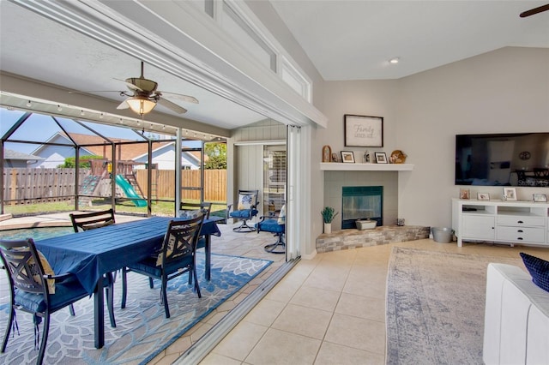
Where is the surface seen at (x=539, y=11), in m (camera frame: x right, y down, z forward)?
(3.09, -1.99, 3.14)

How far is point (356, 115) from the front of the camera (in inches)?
205

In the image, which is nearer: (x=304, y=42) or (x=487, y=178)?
(x=304, y=42)

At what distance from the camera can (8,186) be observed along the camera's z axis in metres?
5.62

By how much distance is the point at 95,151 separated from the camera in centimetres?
713

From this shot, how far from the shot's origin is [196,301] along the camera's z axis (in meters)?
2.88

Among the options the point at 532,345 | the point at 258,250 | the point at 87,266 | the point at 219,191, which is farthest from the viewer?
the point at 219,191

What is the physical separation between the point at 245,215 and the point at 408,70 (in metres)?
4.34

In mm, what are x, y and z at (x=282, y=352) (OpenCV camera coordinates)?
(62, 1293, 2051)

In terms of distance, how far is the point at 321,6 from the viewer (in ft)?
9.47

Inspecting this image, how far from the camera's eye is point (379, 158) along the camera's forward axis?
536cm

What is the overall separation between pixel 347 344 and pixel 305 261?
1960 mm

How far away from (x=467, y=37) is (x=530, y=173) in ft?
8.61

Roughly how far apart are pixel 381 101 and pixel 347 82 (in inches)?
33.2

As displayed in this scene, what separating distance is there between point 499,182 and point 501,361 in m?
4.38

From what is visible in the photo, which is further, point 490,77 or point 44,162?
point 44,162

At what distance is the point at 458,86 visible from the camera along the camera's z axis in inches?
203

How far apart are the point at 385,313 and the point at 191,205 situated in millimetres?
3649

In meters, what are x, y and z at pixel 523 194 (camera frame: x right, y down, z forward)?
(4.42, 0.21, 4.79)

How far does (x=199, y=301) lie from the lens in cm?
288

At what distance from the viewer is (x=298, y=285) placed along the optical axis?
326 centimetres

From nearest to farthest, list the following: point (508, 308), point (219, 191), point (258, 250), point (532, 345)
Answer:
point (532, 345)
point (508, 308)
point (258, 250)
point (219, 191)

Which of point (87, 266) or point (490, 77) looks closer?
point (87, 266)
